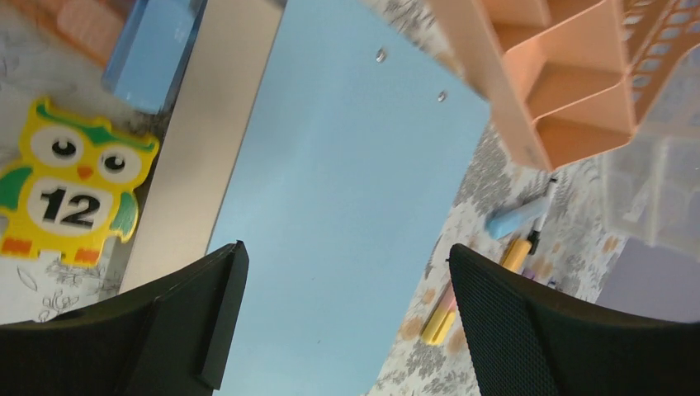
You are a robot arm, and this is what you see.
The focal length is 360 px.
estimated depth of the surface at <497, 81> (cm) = 28.7
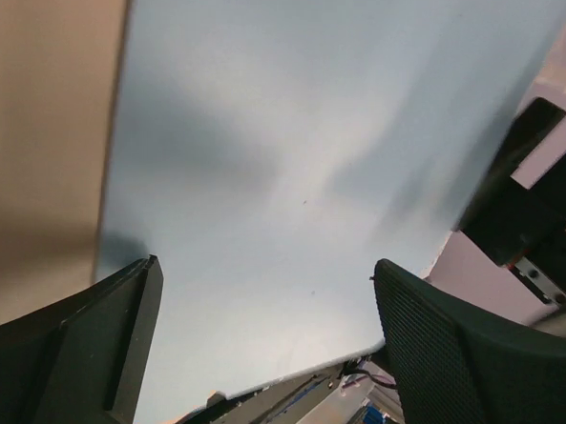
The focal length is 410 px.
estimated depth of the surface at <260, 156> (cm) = 16.2
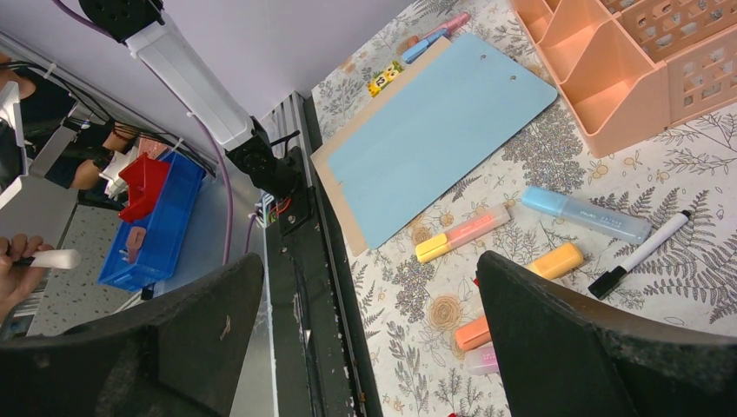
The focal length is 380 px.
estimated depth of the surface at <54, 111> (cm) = 77.3
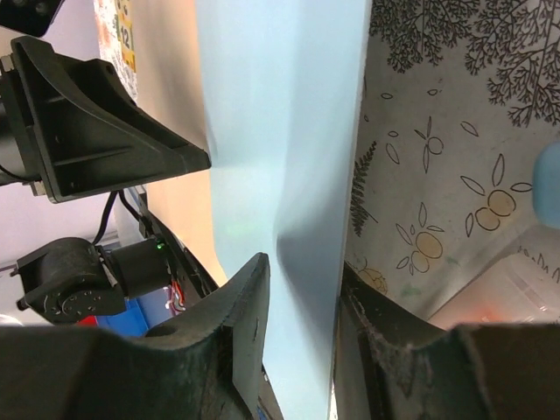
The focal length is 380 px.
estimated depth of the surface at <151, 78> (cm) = 33.2
